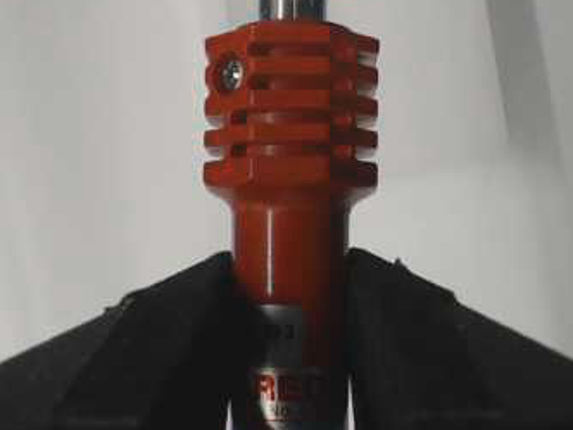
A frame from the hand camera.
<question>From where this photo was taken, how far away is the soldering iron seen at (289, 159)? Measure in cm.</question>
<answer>14.6 centimeters</answer>
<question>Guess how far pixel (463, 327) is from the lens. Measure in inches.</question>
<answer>4.4 inches</answer>
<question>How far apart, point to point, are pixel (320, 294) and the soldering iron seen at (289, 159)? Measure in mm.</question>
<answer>18 millimeters</answer>
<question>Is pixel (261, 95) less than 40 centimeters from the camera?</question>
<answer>yes</answer>
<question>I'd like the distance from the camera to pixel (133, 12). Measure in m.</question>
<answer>0.256 meters</answer>
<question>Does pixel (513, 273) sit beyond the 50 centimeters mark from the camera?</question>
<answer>no</answer>
